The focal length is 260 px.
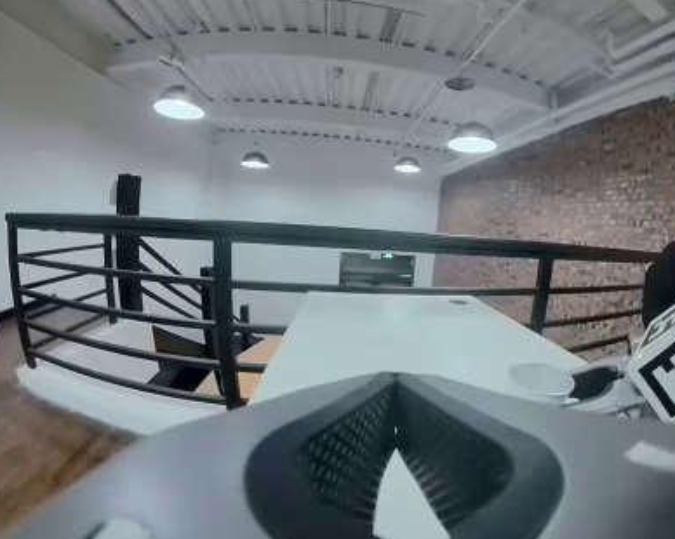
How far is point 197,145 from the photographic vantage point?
4883 millimetres

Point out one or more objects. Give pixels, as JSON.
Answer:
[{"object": "cup", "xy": [547, 379]}]

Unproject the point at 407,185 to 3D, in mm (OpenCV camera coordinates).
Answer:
(1573, -1935, 5627)

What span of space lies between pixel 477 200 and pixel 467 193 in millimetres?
448

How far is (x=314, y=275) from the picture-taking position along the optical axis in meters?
5.859

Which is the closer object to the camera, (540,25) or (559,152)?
(540,25)

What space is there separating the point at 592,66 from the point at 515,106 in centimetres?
179.7

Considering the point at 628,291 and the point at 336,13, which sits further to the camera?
the point at 336,13

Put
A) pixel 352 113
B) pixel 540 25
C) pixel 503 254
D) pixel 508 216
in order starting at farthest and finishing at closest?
pixel 352 113 > pixel 508 216 > pixel 540 25 > pixel 503 254

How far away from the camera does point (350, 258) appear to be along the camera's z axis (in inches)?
257.10

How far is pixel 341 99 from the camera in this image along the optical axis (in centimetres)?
381.9

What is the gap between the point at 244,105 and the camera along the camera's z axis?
4104 mm

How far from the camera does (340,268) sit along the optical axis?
21.329 feet

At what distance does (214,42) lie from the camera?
2.218 metres

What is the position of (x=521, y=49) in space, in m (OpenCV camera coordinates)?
(1.764, -2.242, 1.693)

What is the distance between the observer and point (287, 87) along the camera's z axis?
11.646 feet

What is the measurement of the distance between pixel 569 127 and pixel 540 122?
40.7 cm

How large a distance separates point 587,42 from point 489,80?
1.167 m
